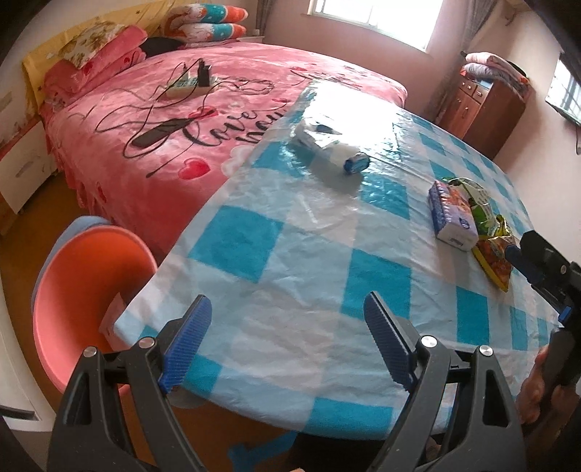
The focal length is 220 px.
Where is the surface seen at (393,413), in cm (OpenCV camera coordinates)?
(7.0, 11.6, 9.9)

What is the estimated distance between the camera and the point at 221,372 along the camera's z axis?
107 mm

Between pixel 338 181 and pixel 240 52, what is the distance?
4.644ft

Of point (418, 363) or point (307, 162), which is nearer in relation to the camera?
point (418, 363)

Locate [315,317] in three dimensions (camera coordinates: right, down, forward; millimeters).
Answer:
(18, 51, 135)

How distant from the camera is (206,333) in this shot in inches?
4.68

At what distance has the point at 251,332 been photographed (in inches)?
4.89

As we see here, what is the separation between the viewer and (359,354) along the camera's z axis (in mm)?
123

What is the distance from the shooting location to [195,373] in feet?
0.339

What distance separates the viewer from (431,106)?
1.766 metres

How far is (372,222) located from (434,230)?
7.9 centimetres

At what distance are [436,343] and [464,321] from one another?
132 mm

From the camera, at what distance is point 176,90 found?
0.528 meters

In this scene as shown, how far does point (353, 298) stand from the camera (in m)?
0.145

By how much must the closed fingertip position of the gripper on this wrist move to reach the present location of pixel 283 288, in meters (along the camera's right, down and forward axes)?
(-0.002, -0.001, 0.013)

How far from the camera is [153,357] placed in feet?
0.201

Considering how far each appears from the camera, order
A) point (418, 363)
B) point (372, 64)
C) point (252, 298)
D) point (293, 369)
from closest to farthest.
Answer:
1. point (418, 363)
2. point (293, 369)
3. point (252, 298)
4. point (372, 64)

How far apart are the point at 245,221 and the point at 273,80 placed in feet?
2.409

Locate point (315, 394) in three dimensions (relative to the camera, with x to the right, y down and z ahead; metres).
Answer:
(0.017, 0.092, 0.106)

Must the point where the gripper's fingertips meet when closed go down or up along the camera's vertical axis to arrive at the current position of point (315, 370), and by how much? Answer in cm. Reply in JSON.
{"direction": "down", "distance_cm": 4.5}

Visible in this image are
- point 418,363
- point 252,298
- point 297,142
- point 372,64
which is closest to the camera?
point 418,363

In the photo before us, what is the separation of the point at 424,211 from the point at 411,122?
0.303m

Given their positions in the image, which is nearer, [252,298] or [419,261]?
[252,298]

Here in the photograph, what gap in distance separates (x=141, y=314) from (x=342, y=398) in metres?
0.137

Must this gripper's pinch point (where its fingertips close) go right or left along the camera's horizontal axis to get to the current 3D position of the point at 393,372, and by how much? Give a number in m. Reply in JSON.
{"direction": "right", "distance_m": 0.042}

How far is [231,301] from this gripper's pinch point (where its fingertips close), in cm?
3.5

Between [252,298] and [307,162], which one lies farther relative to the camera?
[307,162]
